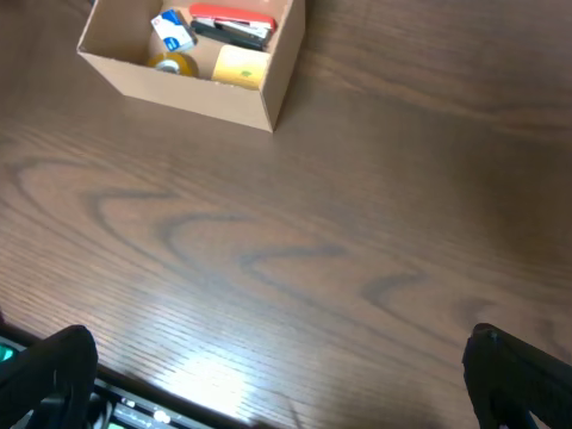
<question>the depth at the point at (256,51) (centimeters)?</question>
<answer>Roughly 44.2 cm from the viewpoint.</answer>
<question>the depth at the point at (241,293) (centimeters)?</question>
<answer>Roughly 41.3 cm from the viewpoint.</answer>
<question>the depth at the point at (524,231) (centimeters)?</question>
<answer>Roughly 40.6 cm from the viewpoint.</answer>
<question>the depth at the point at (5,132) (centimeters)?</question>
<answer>Roughly 46.2 cm from the viewpoint.</answer>
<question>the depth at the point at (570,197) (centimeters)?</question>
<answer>Roughly 40.9 cm from the viewpoint.</answer>
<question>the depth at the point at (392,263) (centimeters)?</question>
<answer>Roughly 40.9 cm from the viewpoint.</answer>
